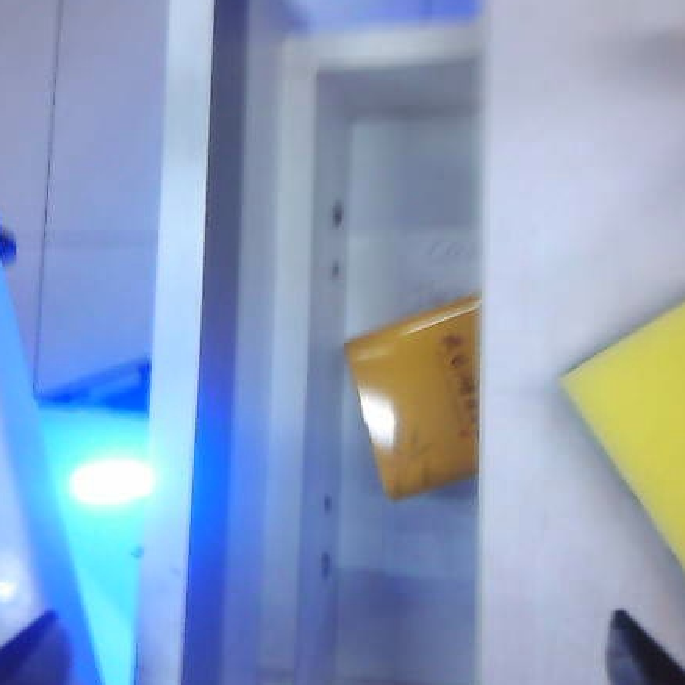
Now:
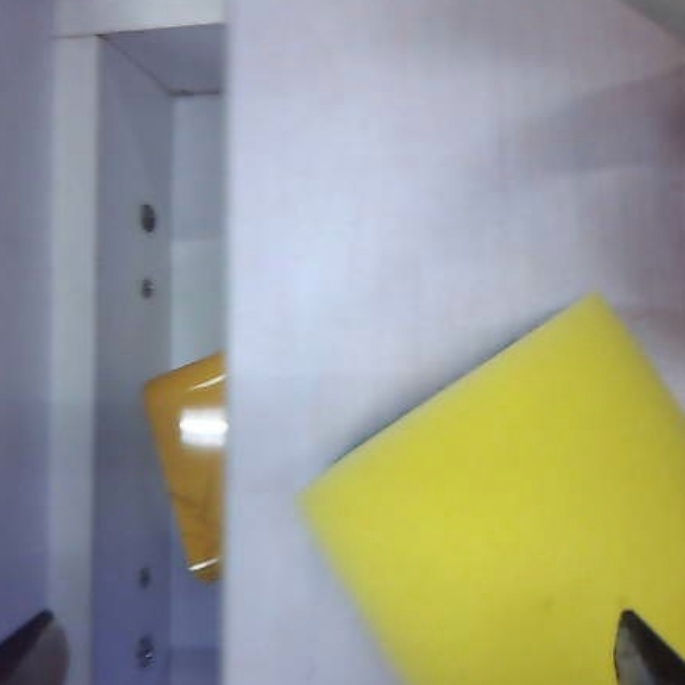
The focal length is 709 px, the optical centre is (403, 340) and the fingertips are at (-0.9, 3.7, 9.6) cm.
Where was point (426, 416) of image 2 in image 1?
[659, 326]
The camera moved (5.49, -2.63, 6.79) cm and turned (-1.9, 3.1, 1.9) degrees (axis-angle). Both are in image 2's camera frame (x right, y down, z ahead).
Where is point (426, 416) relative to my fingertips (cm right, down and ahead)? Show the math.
Same point in image 1: (659, 326)
Lens distortion: small
Corrected for the turn = (659, 326) rotated by (1.9, -3.1, -1.9) degrees = (616, 295)
Shift in x = 616 - 426 = 190 px
Pixels from centre = 616 - 403 = 213 px
Depth = (focal length * move right - pixels from centre * move ahead) / shift = (709 * 5.49 - 213 * 6.79) / 190 = (3892.41 - 1446.27) / 190 = 2446.14 / 190 = 12.9 cm
Right of the camera = (x - centre x) * depth / focal length = (426 - 403) * 12.9 / 709 = 0.4 cm
Down from the camera = (y - centre y) * depth / focal length = (416 - 340) * 12.9 / 709 = 1.4 cm
From the fingertips = (right, down, depth) - fingertips = (0.4, 1.4, 12.9) - (-0.9, 3.7, 9.6) = (1.3, -2.3, 3.3) cm
Would closing now pinch that exact spot? no
